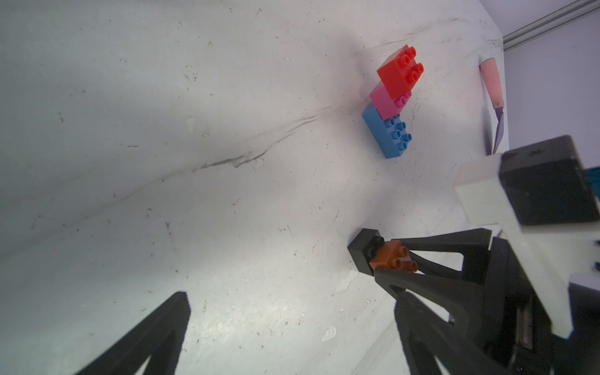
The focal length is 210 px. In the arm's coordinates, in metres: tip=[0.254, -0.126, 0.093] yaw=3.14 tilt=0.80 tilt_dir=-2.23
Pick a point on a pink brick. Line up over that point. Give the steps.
Pink brick: at (388, 107)
Spot straight below the gripper: (242, 268)
Error right in the image ≈ 0.137 m
Error up in the image ≈ 0.141 m
Image right, in the arm's axes = (cos(yaw), sin(yaw)) = (cos(3.14), sin(3.14)) = (-1.000, 0.002)
Image up, in the arm's axes = (-sin(yaw), cos(yaw)) = (-0.002, -1.000)
Move = error right · image right + error up · image up = 0.137 · (-1.000, 0.002) + 0.141 · (-0.002, -1.000) = (-0.137, -0.141) m
Goal = tip + move = (0.254, -0.126) + (-0.137, -0.141) = (0.117, -0.267) m
Length of the move = √((-0.137)² + (-0.141)²) = 0.197 m
Lined up already (within 0.02 m)? 0.197 ≥ 0.02, so no
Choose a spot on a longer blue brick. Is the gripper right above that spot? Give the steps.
Longer blue brick: at (388, 130)
Spot straight below the gripper: (242, 268)
Error right in the image ≈ 0.158 m
Error up in the image ≈ 0.126 m
Image right, in the arm's axes = (cos(yaw), sin(yaw)) = (cos(3.14), sin(3.14)) = (-1.000, 0.002)
Image up, in the arm's axes = (-sin(yaw), cos(yaw)) = (-0.002, -1.000)
Move = error right · image right + error up · image up = 0.158 · (-1.000, 0.002) + 0.126 · (-0.002, -1.000) = (-0.158, -0.126) m
Goal = tip + move = (0.254, -0.126) + (-0.158, -0.126) = (0.096, -0.252) m
Length of the move = √((-0.158)² + (-0.126)²) = 0.202 m
Lined up (within 0.02 m)? 0.202 ≥ 0.02, so no
